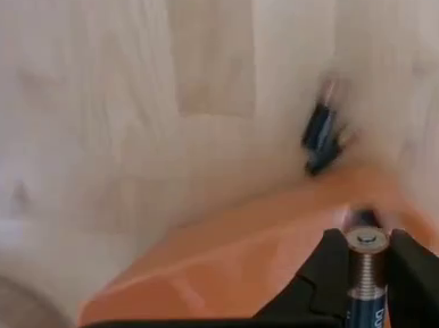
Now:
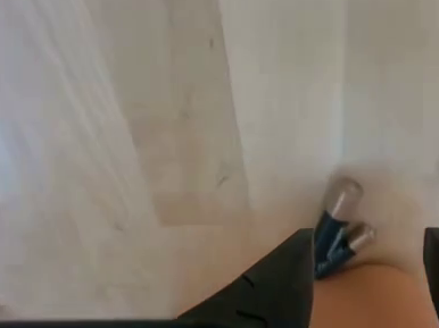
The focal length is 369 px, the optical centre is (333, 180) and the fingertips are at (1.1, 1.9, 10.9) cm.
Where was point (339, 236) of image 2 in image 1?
[328, 123]
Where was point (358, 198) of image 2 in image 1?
[346, 92]
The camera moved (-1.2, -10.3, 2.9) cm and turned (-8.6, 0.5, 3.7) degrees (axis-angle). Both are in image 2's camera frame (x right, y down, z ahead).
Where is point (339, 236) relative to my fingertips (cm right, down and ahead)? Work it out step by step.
Same point in image 1: (328, 123)
Lens distortion: small
Without the rotation = (328, 123) rotated by (8.6, -0.5, -3.7) degrees = (319, 65)
Parallax in y = 65 - 236 = -171 px
Pixels from centre = 65 - 180 = -115 px
Depth = (focal length × move down - pixels from centre × move ahead) / parallax = (369 × (-10.3) - (-115) × 2.9) / (-171) = (-3800.7 - (-333.5)) / (-171) = -3467.2 / (-171) = 20.3 cm
Right of the camera = (x - centre x) × depth / focal length = (339 - 333) × 20.3 / 369 = 0.3 cm
Down from the camera = (y - centre y) × depth / focal length = (236 - 180) × 20.3 / 369 = 3.1 cm
Offset = (right, down, depth) - fingertips = (0.3, 3.1, 20.3) - (1.1, 1.9, 10.9) = (-0.8, 1.2, 9.4) cm
Would closing now pinch that exact spot? no
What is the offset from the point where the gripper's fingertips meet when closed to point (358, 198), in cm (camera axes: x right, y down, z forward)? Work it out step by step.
Same point in image 1: (346, 92)
Lens distortion: small
Without the rotation = (346, 92) rotated by (8.6, -0.5, -3.7) degrees = (335, 30)
Parallax in y = 30 - 198 = -168 px
Pixels from centre = 30 - 180 = -150 px
Depth = (focal length × move down - pixels from centre × move ahead) / parallax = (369 × (-10.3) - (-150) × 2.9) / (-168) = (-3800.7 - (-435)) / (-168) = -3365.7 / (-168) = 20.0 cm
Right of the camera = (x - centre x) × depth / focal length = (358 - 333) × 20.0 / 369 = 1.4 cm
Down from the camera = (y - centre y) × depth / focal length = (198 - 180) × 20.0 / 369 = 1.0 cm
Offset = (right, down, depth) - fingertips = (1.4, 1.0, 20.0) - (1.1, 1.9, 10.9) = (0.3, -0.9, 9.1) cm
Would closing now pinch that exact spot? no
